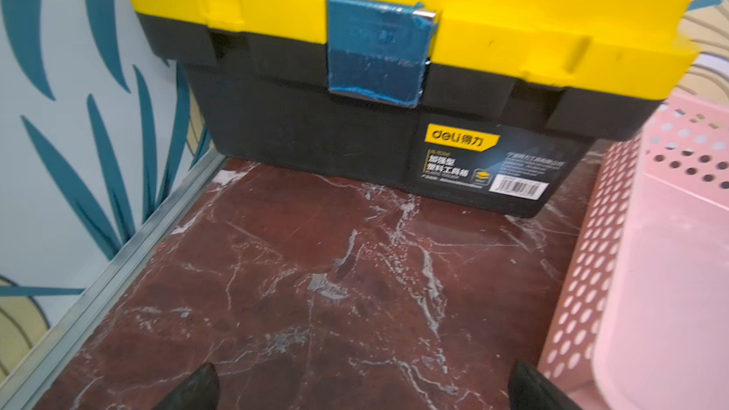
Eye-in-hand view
(1) How far away along the pointing direction is the pink basket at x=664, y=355 from the gripper fingertips? In cm, please.
Solution: 7.9
(2) gripper has to go right for the pink basket? Return a boolean.
Solution: true
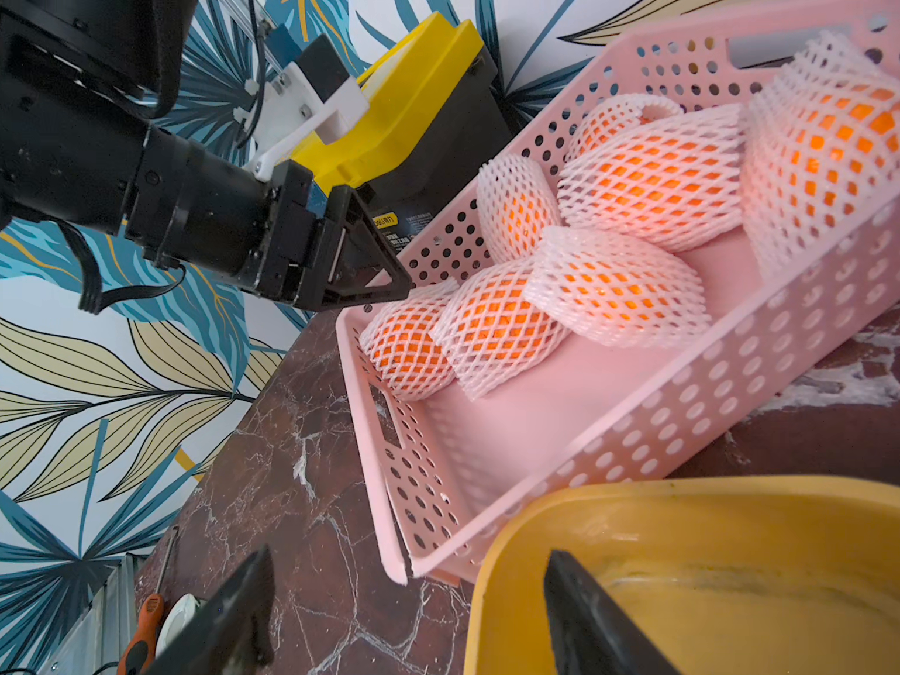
(3) How far away along the pointing direction is the yellow tray at x=798, y=588 from the gripper fingertips? In cm, please.
Solution: 3.6
(4) gripper has to go right for the yellow tray at x=798, y=588? Return a boolean.
Solution: true
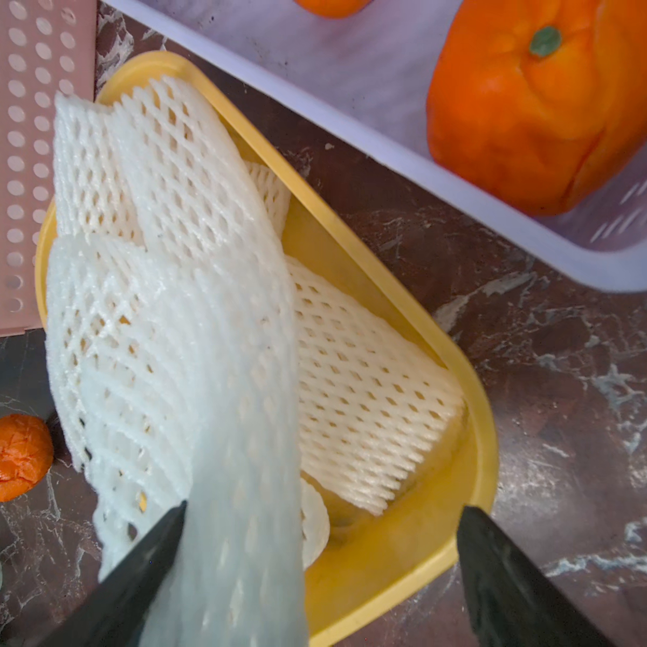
(5) How far away along the pointing direction is the yellow tray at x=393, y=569 from the gripper fingertips? In cm, please.
Solution: 2.0
(6) gripper has to go right for the yellow tray? Return a boolean.
Solution: true
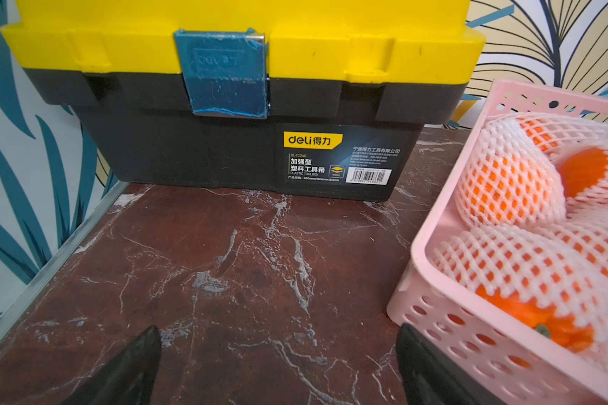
(7) How far away along the pointing direction is the pink basket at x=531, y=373 from the gripper fingertips? In cm, please.
Solution: 0.7
(8) gripper has to go right for the white barcode sticker? Return a boolean.
Solution: true
